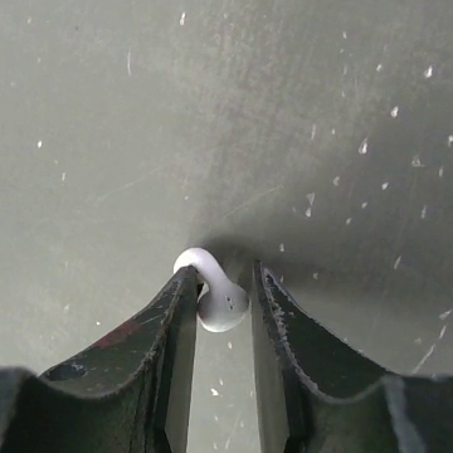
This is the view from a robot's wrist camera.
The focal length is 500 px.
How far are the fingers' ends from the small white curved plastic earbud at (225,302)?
0.9 centimetres
